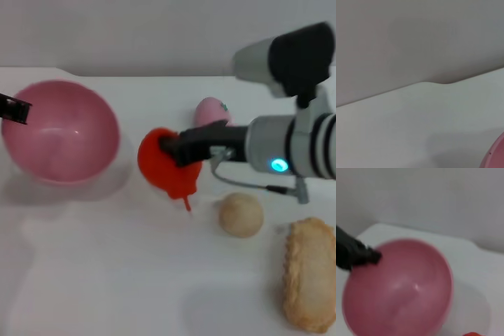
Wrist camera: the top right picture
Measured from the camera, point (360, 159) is 35 cm away.
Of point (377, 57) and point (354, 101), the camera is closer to point (377, 57).
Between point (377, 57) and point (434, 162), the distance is 17 cm.
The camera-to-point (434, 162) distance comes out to 33 cm.
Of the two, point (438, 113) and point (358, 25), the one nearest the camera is point (358, 25).
